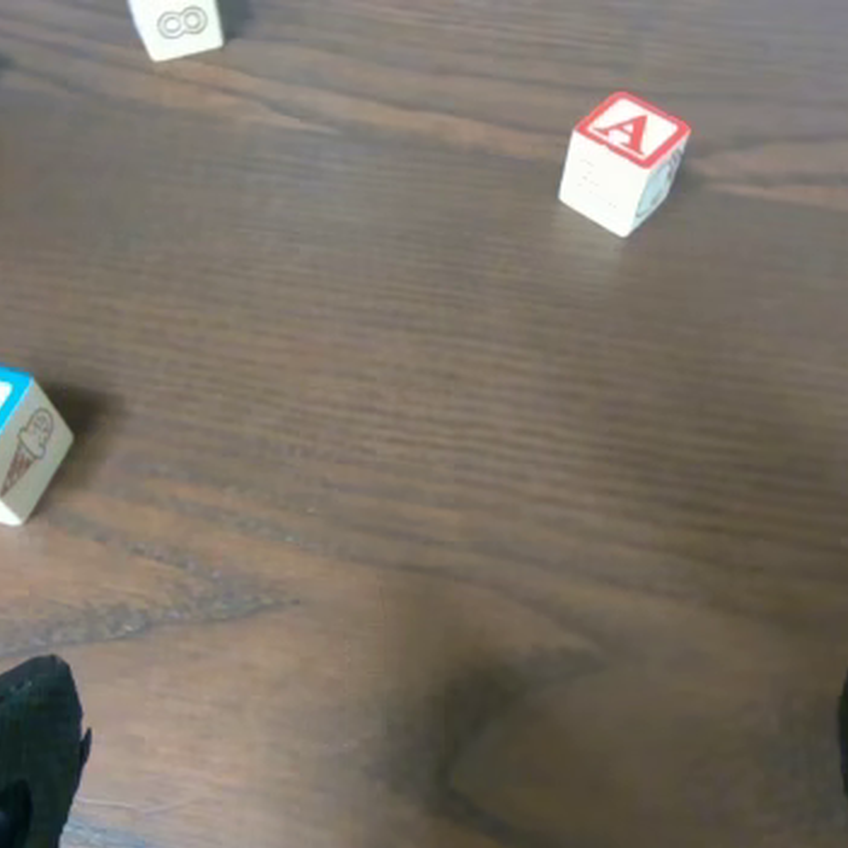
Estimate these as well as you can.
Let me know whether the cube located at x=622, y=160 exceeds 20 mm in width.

Yep.

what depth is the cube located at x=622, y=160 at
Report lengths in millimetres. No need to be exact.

254 mm.

